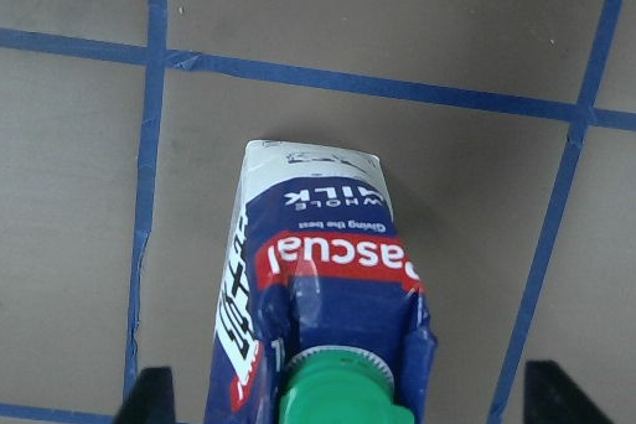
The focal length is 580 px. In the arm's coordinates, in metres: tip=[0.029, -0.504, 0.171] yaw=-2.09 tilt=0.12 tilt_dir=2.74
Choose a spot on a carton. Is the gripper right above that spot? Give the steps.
Carton: pixel (318, 293)
Where the gripper would land: (344, 376)
Error right in the image ≈ -0.007 m
Error up in the image ≈ 0.022 m
Image right, in the arm's axes = (cos(yaw), sin(yaw)) = (cos(-2.09), sin(-2.09)) = (-0.496, -0.868)
Image up, in the arm's axes = (-sin(yaw), cos(yaw)) = (0.868, -0.496)
Move = error right × image right + error up × image up = -0.007 × (-0.496, -0.868) + 0.022 × (0.868, -0.496) = (0.023, -0.005) m
Target = tip + move = (0.029, -0.504) + (0.023, -0.005) = (0.052, -0.509) m
Distance to move = √(0.023² + (-0.005)²) = 0.024 m
Lined up (within 0.02 m)? 0.024 ≥ 0.02, so no
